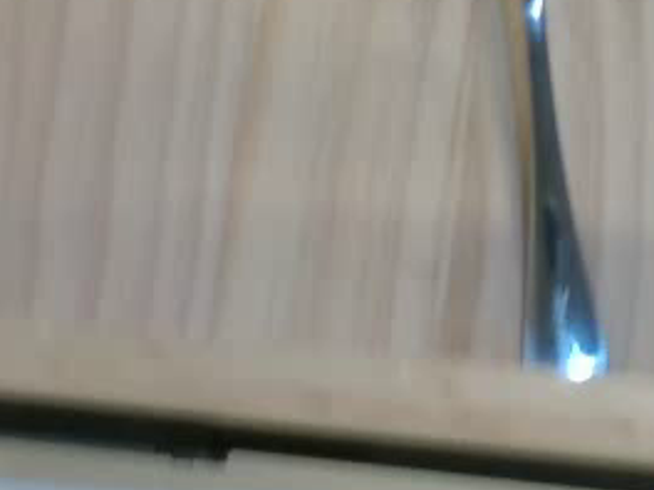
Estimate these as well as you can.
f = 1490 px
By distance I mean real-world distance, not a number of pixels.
how far apart the spot at pixel (107, 1) and the spot at pixel (618, 169) Answer: 0.147 metres
Give the depth of the spot at pixel (132, 63) relative to the camera. Answer: 0.417 metres
please estimate depth for the spot at pixel (640, 95) Answer: 0.399 metres
camera-to-spot at pixel (191, 127) minus camera-to-spot at pixel (635, 488)? Answer: 0.080 metres
From the camera, how far is the spot at pixel (107, 1)? Answer: 0.420 metres
Range to the spot at pixel (172, 473)? Answer: 0.421 metres
